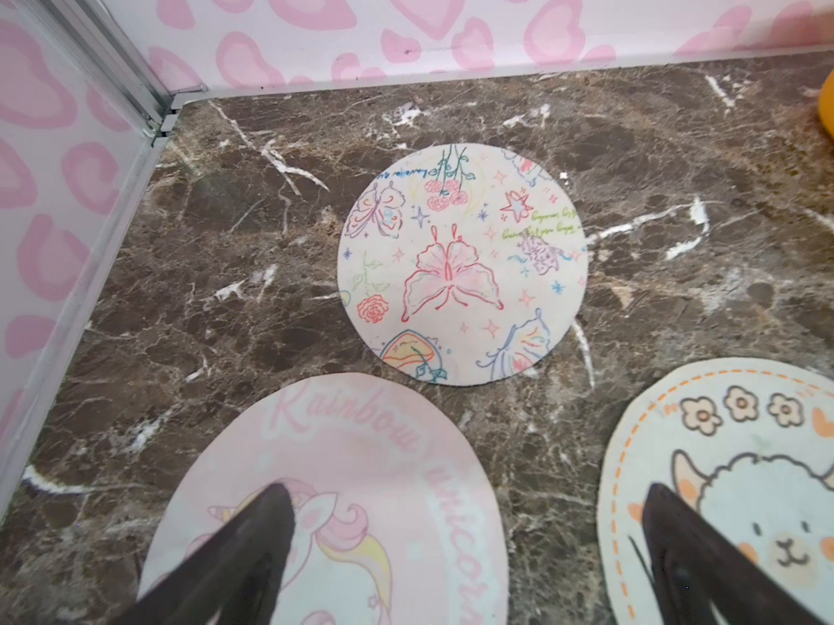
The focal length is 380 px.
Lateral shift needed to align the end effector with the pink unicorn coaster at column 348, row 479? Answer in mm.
64 mm left.
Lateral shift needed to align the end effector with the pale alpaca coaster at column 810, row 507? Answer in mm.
167 mm right.
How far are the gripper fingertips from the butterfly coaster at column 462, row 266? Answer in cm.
16.8 cm.
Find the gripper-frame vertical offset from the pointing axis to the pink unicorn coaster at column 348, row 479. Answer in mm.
84 mm down.
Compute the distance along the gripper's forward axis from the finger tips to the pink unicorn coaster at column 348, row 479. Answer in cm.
7.2 cm.
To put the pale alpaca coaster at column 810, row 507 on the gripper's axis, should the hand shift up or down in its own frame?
Down.
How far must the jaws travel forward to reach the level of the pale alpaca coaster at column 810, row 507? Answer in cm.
5.6 cm.
